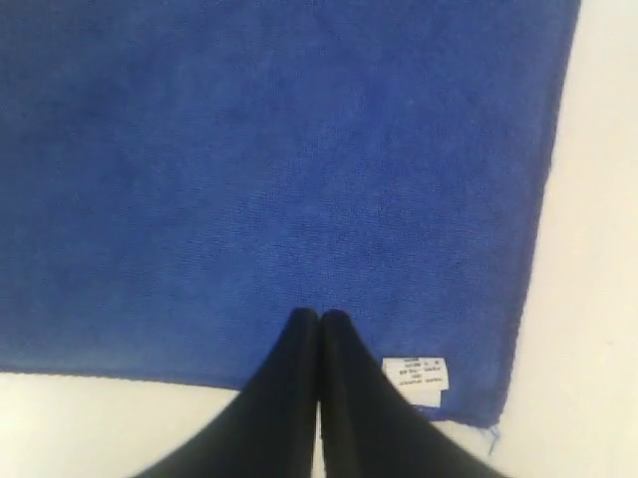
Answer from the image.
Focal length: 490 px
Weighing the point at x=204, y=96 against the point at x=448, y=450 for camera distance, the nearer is the point at x=448, y=450.
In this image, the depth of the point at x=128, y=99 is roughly 0.201 meters.
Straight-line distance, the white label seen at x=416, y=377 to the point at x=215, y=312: 0.092 meters.
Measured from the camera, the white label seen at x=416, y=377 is 0.217 meters away.
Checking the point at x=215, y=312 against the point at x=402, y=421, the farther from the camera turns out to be the point at x=215, y=312.
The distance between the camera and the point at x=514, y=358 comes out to 0.218 meters.
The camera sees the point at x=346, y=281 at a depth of 0.212 meters.
